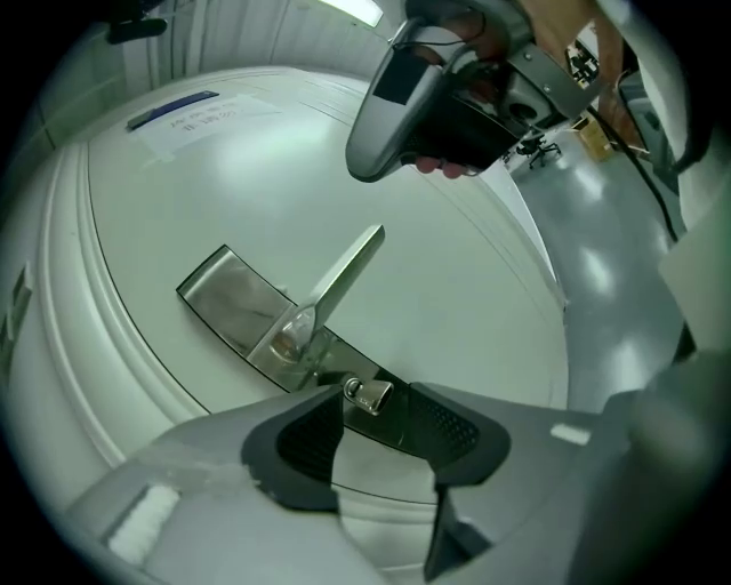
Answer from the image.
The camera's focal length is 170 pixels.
### How far does the spot at pixel <378, 221> lie from the point of view of this shot?
Approximately 24.1 cm.

### For my depth test, please say which of the spot at pixel <400, 262> and the spot at pixel <218, 360> is the farther object.
The spot at pixel <400, 262>.

### Find which of the spot at pixel <241, 330> and the spot at pixel <226, 178> lies farther from the camera.
The spot at pixel <226, 178>.

### What is the direct line distance between the spot at pixel <226, 178> and the spot at pixel <241, 330>?
Approximately 20.4 cm.

### What depth would a depth sensor at the camera report for the spot at pixel <384, 429>?
Approximately 13.6 cm.

### Would you say the spot at pixel <224, 241> lies more than 34 cm from where the camera is? Yes or no?
No.

